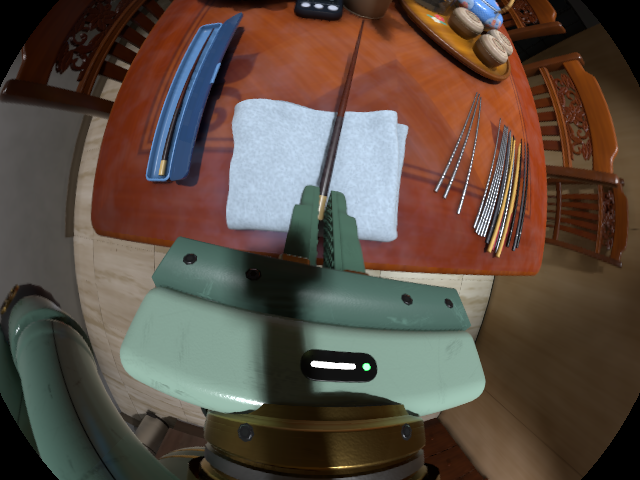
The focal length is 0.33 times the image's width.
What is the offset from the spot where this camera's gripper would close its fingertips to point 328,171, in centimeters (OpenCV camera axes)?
(0.5, -2.2, 0.1)

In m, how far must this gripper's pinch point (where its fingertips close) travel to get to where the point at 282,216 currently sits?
0.055

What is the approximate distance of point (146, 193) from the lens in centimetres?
19.4

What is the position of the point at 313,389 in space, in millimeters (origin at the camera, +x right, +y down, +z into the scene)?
(-1, 32, 39)

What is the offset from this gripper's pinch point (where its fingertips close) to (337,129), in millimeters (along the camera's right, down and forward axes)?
(12, -57, -1)

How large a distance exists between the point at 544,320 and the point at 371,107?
1.461 meters

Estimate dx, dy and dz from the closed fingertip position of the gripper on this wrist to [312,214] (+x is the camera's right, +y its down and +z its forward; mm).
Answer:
(-5, 15, -37)

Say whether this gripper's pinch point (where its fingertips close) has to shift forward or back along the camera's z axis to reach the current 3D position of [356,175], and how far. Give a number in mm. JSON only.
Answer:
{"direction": "forward", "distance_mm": 51}

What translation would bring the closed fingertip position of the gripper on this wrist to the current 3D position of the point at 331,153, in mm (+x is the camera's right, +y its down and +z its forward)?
(7, -36, 0)

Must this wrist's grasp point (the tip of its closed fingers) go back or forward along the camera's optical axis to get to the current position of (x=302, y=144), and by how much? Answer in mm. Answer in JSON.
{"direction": "forward", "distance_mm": 43}

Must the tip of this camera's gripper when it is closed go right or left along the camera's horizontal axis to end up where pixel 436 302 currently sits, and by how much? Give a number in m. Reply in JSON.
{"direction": "right", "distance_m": 0.042}

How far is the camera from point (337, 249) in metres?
0.098

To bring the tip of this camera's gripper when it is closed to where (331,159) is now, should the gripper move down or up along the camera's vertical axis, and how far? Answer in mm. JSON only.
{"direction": "up", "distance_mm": 31}

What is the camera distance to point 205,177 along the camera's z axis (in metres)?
0.203

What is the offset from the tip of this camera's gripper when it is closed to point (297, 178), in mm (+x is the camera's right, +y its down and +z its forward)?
(-23, -30, 45)

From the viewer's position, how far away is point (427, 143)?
22.9 cm

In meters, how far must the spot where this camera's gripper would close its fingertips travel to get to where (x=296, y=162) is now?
0.068

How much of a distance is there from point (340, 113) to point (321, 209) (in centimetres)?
8.0

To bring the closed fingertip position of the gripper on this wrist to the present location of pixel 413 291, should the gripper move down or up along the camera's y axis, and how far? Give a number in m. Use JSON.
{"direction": "down", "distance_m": 0.047}
